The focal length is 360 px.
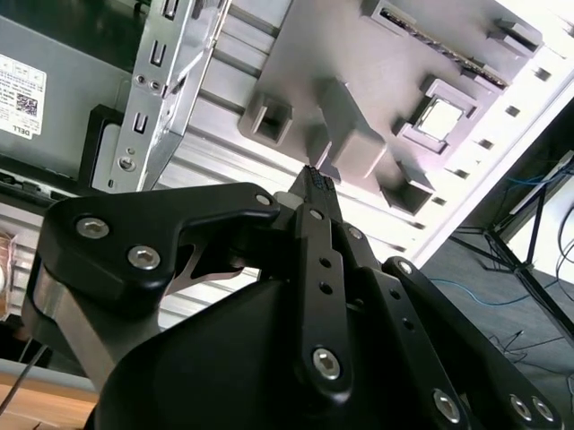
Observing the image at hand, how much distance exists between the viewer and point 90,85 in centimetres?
18.6

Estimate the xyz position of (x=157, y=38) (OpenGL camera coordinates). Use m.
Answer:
(-0.059, 0.080, -0.162)

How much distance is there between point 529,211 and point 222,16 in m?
1.40

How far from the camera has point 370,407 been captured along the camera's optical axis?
0.07 metres

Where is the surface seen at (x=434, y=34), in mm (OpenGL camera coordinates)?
(133, 160, -315)

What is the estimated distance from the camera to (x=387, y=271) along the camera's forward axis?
11.8 cm

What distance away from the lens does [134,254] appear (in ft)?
0.24

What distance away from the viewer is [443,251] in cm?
158.5

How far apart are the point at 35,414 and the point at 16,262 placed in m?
0.64

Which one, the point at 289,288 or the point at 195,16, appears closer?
the point at 289,288

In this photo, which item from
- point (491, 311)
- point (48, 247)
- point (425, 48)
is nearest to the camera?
point (48, 247)

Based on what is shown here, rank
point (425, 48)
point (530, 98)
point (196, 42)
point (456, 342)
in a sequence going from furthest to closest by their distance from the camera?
point (530, 98) > point (425, 48) > point (196, 42) > point (456, 342)

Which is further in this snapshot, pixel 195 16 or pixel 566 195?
pixel 566 195

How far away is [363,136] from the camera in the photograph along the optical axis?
21.9 cm

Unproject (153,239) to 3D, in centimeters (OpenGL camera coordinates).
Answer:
(-3.0, -0.6, -7.9)

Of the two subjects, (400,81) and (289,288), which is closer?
(289,288)

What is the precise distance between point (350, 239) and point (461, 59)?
26.5 cm

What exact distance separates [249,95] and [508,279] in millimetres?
1783

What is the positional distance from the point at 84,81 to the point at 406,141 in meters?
0.28

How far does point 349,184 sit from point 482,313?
1787 mm

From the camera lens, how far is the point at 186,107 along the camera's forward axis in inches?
13.51

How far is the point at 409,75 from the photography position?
333mm

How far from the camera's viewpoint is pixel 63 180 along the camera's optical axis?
0.698ft
